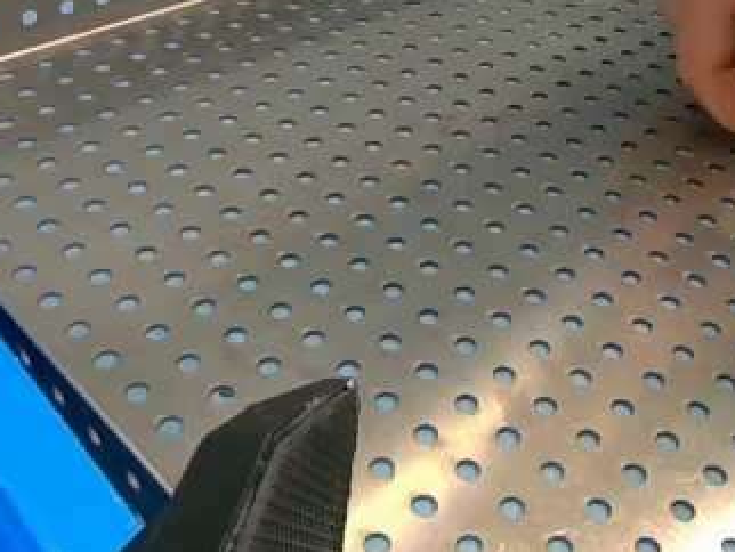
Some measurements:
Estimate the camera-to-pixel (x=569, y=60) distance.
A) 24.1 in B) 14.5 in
B
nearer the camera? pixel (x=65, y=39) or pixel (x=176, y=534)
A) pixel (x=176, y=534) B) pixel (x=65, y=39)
A
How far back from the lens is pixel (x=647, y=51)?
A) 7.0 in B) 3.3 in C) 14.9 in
C
